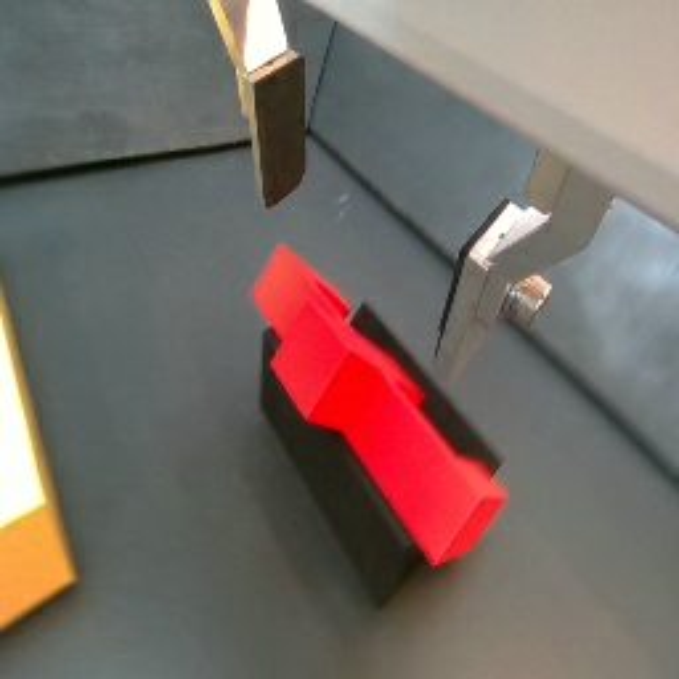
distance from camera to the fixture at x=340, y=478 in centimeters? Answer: 20.9
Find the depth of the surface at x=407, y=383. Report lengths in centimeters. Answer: 24.4
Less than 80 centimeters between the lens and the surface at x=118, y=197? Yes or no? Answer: yes
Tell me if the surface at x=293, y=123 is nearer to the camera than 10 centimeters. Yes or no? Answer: no
